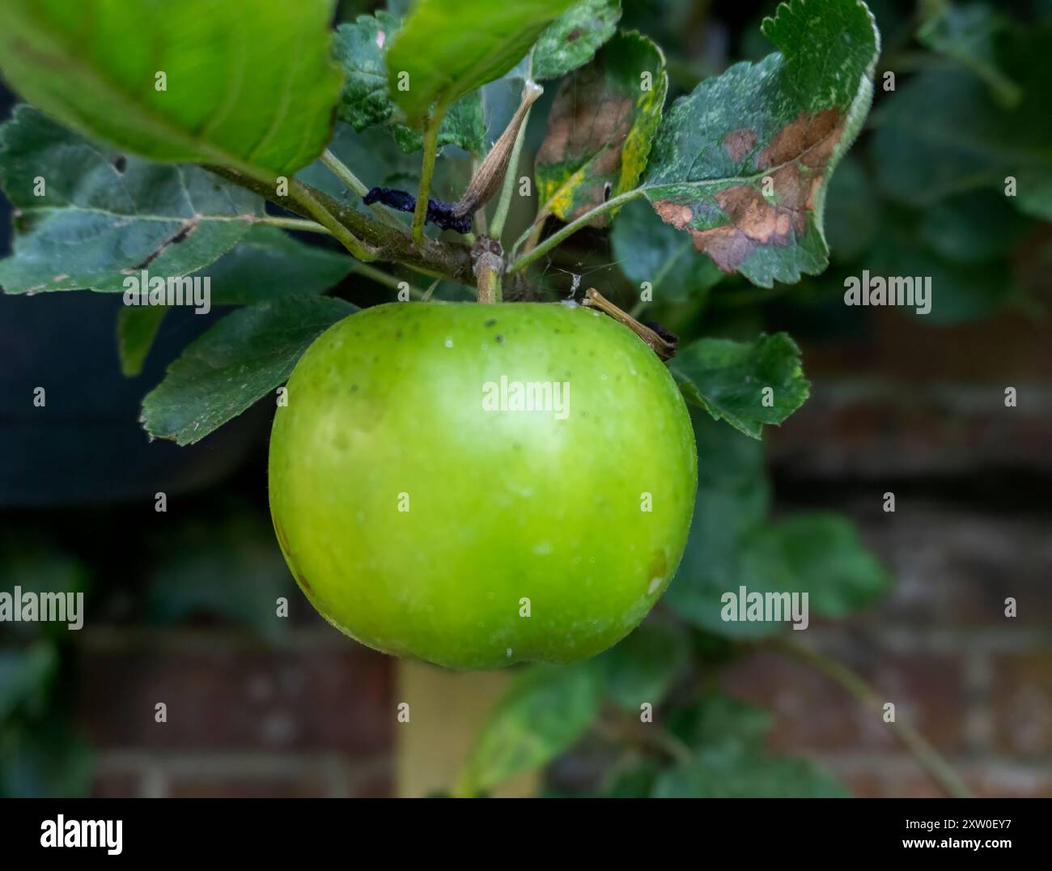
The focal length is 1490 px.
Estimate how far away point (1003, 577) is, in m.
0.552
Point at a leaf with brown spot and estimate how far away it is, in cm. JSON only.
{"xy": [602, 129], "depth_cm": 32.4}
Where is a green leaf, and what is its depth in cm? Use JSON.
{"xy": [769, 564], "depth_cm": 47.7}
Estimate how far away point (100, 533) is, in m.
0.522
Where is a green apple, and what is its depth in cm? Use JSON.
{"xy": [481, 480], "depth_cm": 27.3}
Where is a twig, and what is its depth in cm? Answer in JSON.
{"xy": [369, 231], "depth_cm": 28.5}
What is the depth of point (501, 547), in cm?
27.5
